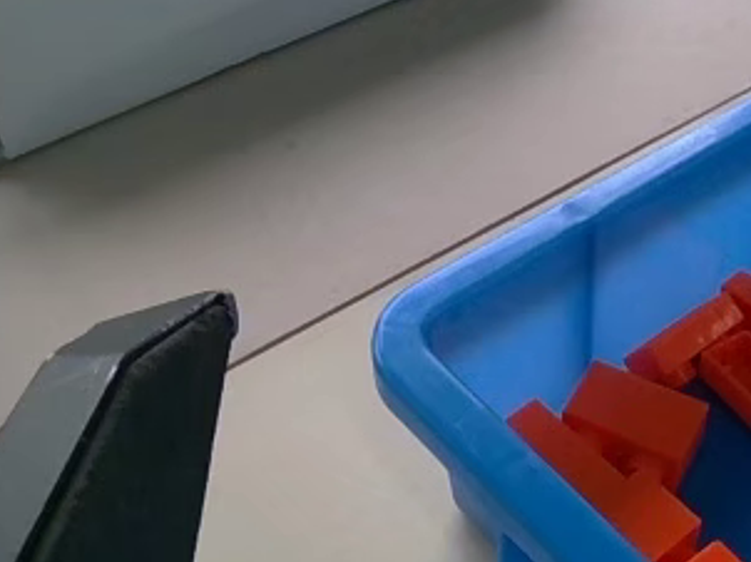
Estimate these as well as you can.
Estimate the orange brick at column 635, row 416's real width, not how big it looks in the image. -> 20 mm
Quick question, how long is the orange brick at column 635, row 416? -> 29 mm
